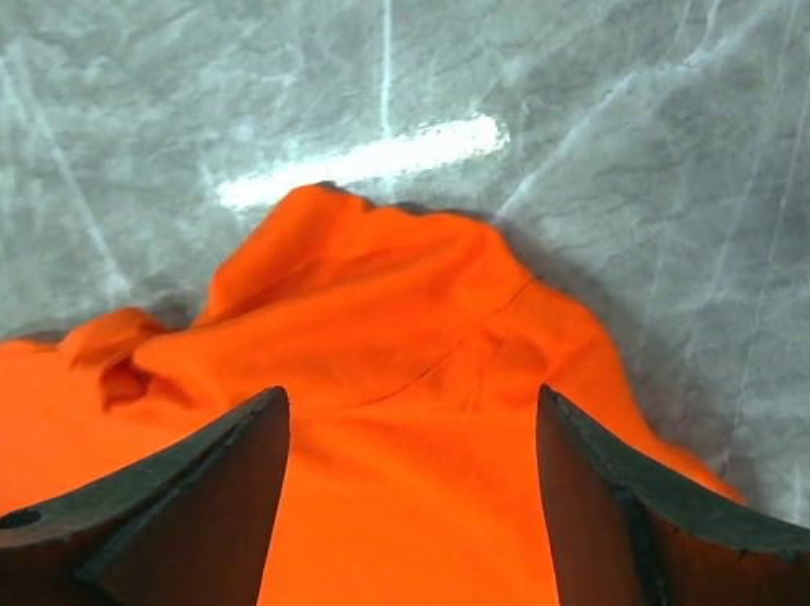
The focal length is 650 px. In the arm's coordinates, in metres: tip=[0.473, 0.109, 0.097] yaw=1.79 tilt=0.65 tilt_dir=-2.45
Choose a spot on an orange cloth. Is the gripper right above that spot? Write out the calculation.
Orange cloth: pixel (406, 334)
Where the gripper would land: (490, 318)
Offset right in the image ≈ -0.028 m
Offset up in the image ≈ -0.008 m
Image right, in the arm's axes = (cos(yaw), sin(yaw)) = (cos(1.79), sin(1.79)) = (-0.217, 0.976)
Image up, in the arm's axes = (-sin(yaw), cos(yaw)) = (-0.976, -0.217)
Move = offset right × image right + offset up × image up = -0.028 × (-0.217, 0.976) + (-0.008) × (-0.976, -0.217) = (0.014, -0.026) m
Target = tip + move = (0.473, 0.109) + (0.014, -0.026) = (0.487, 0.083) m
Distance to move = √(0.014² + (-0.026)²) = 0.030 m
Lined up (within 0.02 m)? 0.030 ≥ 0.02, so no
